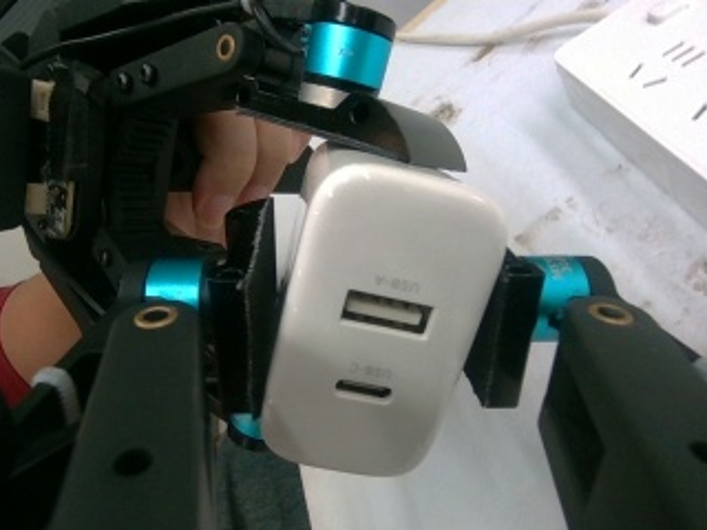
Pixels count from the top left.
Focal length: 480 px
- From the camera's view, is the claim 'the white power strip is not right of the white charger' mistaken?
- Yes
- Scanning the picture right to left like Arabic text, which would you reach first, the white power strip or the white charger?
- The white power strip
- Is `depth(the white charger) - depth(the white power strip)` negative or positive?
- Negative
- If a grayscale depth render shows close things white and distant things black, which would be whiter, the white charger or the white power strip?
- The white charger
